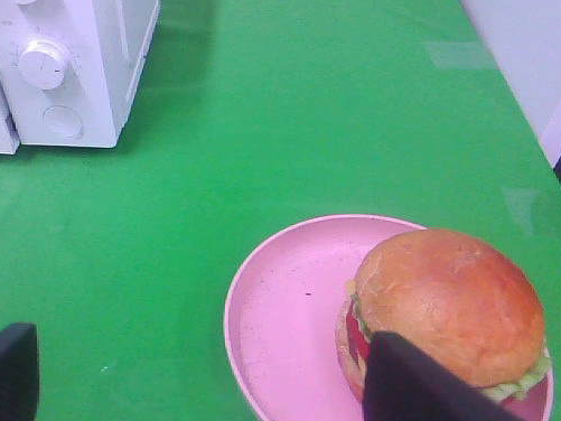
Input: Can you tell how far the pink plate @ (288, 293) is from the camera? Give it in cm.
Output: ~42.0 cm
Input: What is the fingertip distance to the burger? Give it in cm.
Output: ~22.0 cm
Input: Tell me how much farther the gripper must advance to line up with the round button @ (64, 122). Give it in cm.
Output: ~40.5 cm
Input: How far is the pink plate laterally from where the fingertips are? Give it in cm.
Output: right: 6.7 cm
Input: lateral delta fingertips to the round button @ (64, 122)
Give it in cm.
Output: left: 12.0 cm
